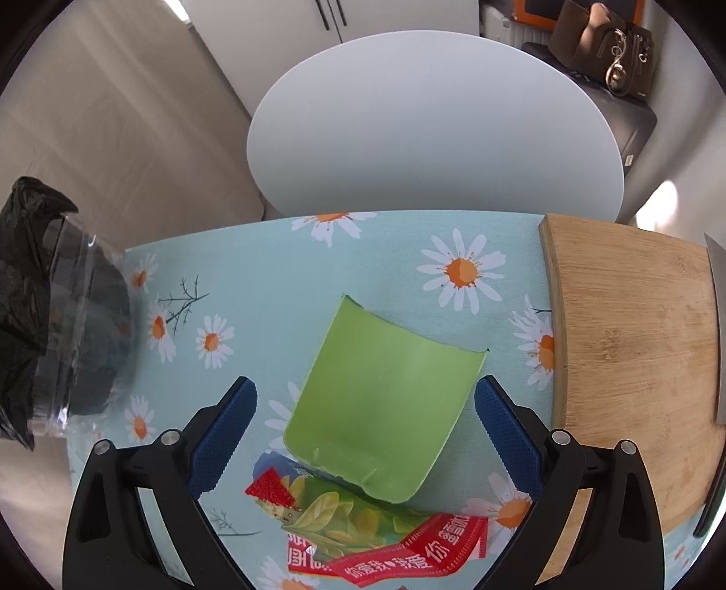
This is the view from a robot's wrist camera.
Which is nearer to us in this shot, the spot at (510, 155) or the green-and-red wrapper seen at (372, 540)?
the green-and-red wrapper seen at (372, 540)
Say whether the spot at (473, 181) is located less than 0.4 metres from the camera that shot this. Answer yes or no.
yes
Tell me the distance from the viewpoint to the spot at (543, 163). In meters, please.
roughly 0.188 metres
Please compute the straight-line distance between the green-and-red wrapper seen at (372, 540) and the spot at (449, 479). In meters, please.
roughly 0.062 metres
